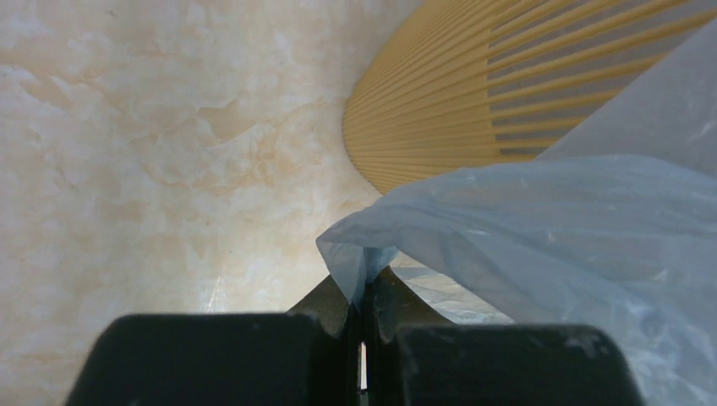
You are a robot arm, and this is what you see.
How far does the point at (168, 277) lie from the point of view of this shot? Roughly is fine. Reply in plain English.
Answer:
Depth: 278 millimetres.
How far back from the lens is the point at (330, 317)? Roughly is fine. Reply in plain English.
Answer:
The camera is 75 millimetres from the point at (330, 317).
nearer the camera? the point at (363, 323) or the point at (548, 383)
Reply in plain English.
Answer:
The point at (548, 383), I think.
Please verify whether the lens is less than 200 millimetres from the point at (303, 256). Yes or no?
Answer:
no
Give me the depth of the point at (226, 241). Roughly is fine. Reply in plain English.
Answer:
293 millimetres or so.
